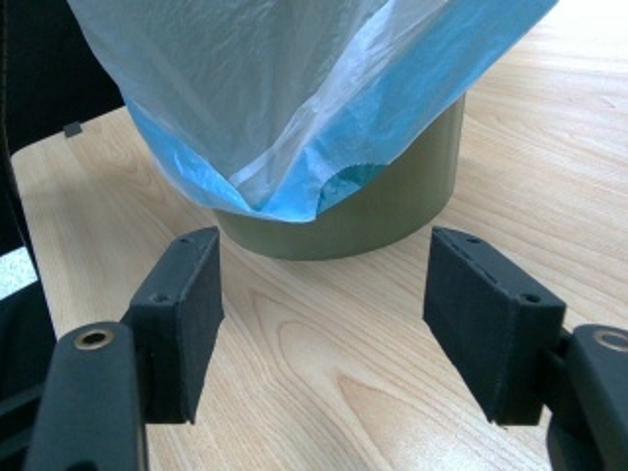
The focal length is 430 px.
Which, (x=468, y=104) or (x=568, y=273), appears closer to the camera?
(x=568, y=273)

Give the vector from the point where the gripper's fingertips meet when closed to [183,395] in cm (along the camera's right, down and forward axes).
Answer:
(-2.5, 2.2, -3.8)

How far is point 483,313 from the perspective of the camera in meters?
0.082

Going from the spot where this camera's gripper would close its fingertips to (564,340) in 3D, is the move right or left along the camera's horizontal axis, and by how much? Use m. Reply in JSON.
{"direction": "right", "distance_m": 0.041}

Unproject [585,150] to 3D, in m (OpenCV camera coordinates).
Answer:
(0.170, -0.054, 0.277)

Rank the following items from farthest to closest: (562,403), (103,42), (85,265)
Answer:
(85,265), (103,42), (562,403)

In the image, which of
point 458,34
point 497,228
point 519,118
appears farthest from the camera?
point 519,118

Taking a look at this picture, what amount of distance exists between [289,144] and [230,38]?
0.152 feet

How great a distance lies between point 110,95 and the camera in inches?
42.14

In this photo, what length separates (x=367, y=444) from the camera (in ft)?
0.510

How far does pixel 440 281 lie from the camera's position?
0.101m

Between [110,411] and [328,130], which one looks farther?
[328,130]

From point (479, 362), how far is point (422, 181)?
0.154 metres

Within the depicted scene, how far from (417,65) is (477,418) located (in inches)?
4.90

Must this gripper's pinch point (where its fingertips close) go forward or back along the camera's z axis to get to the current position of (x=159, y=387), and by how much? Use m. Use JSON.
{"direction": "back", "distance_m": 0.039}

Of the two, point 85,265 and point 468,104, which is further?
point 468,104

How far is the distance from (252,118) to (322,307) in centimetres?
9.6

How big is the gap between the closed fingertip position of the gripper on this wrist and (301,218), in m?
0.056

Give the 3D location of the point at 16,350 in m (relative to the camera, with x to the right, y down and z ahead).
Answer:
(-0.215, 0.083, 0.294)

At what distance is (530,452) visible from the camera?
14.5 centimetres

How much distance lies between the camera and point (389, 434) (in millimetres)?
157

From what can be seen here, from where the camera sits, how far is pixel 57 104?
1.026 meters

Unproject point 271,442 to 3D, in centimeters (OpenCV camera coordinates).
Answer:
(-1.6, 7.9, 16.1)

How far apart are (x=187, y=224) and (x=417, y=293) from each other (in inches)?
6.51

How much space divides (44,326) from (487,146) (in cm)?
34.8

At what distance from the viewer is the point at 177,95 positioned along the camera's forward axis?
18.0 centimetres

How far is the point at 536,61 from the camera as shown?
0.400 m
